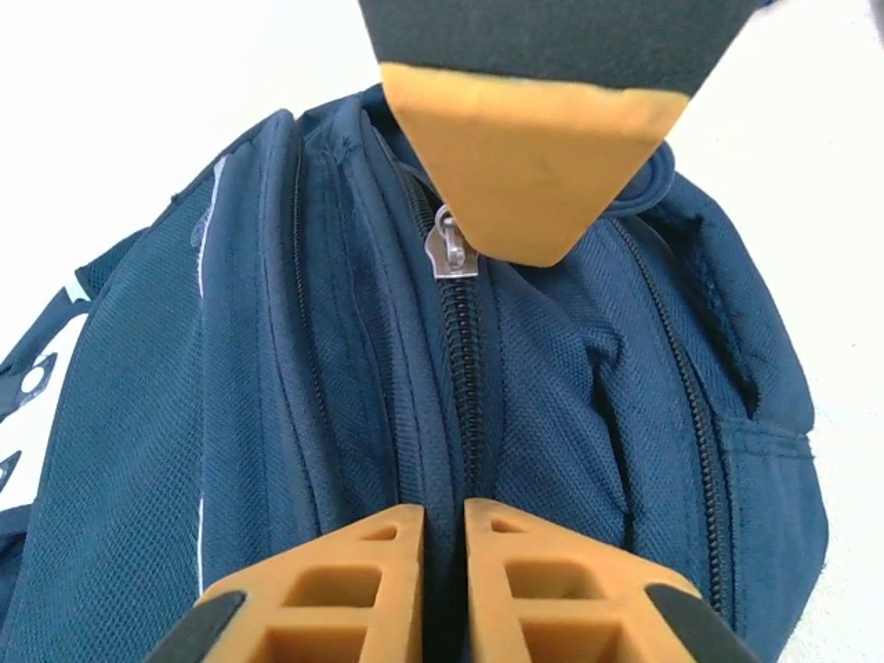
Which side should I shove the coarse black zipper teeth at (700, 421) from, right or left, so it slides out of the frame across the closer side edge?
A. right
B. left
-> B
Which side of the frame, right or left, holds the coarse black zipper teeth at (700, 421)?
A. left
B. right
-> B
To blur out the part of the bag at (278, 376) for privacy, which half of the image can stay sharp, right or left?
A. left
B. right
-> B
